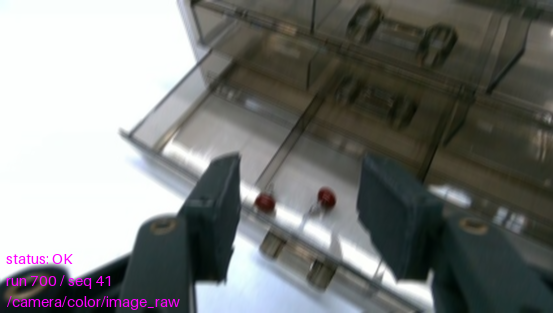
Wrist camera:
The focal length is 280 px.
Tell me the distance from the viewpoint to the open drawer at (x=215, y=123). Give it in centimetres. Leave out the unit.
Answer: 18.8
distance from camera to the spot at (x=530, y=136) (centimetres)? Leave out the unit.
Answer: 10.3
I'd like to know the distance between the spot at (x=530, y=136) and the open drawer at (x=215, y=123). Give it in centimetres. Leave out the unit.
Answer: 15.9
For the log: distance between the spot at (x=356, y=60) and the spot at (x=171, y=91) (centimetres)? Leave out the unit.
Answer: 10.6
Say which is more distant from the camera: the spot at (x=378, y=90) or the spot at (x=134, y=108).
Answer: spot at (x=134, y=108)
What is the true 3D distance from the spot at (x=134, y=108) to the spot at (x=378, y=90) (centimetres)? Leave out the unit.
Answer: 16.4
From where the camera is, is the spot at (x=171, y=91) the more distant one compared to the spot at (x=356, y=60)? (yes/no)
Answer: yes
